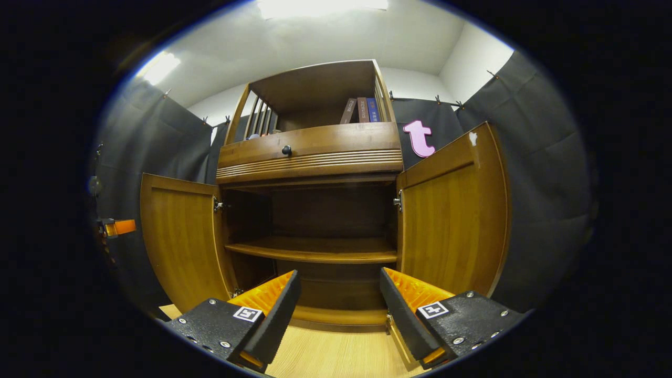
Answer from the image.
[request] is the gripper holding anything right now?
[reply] No, there's nothing between the gripper fingers.
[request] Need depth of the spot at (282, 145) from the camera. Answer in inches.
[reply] approx. 17 inches
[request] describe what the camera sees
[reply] A fisheye view of a brown wooden cabinet with both lower doors open, a few books on its upper shelf, dark cloth hung behind it, and two black and orange gripper fingers in the foreground.
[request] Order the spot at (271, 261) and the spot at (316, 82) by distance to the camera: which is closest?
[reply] the spot at (316, 82)
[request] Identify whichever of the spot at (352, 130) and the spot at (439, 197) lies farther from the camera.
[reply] the spot at (352, 130)
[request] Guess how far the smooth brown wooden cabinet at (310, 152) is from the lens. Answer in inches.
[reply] approx. 16 inches
